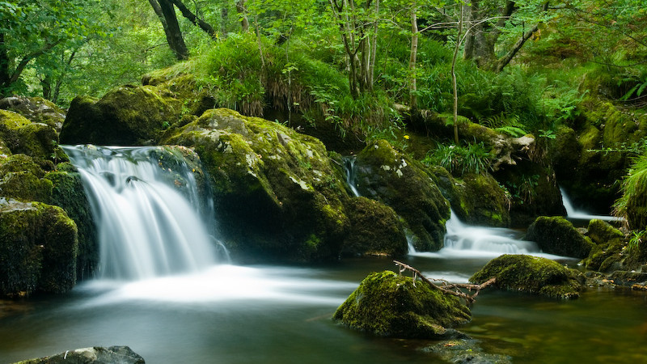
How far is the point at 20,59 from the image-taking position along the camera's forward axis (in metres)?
15.4

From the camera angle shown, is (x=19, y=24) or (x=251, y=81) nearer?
(x=19, y=24)

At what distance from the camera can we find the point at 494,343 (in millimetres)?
4035

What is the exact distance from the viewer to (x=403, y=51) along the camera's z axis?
14.8 metres

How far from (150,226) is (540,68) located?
15418 millimetres

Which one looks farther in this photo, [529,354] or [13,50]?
[13,50]

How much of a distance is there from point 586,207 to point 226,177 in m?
9.88

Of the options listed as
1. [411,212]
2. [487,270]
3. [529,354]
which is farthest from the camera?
[411,212]

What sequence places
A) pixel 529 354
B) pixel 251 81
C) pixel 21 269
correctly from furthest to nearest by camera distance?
pixel 251 81 → pixel 21 269 → pixel 529 354

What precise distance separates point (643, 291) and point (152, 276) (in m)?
5.56

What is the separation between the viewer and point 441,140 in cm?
1237

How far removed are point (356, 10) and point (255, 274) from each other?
5.81m

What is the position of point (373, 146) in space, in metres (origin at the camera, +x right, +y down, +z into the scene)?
(0.91, -0.64, 9.76)

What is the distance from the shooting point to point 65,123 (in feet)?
31.1

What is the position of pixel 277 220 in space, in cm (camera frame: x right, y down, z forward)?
(-66, 56, 773)

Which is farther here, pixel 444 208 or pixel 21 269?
pixel 444 208

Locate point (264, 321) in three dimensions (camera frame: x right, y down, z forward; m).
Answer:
(-0.53, 1.26, 4.83)

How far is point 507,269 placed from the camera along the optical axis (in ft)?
19.8

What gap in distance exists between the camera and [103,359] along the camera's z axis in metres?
3.27

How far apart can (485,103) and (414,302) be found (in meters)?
9.88

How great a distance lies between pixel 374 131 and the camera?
37.9ft

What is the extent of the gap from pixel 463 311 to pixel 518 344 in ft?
2.40

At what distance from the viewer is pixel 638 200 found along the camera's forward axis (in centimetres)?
702
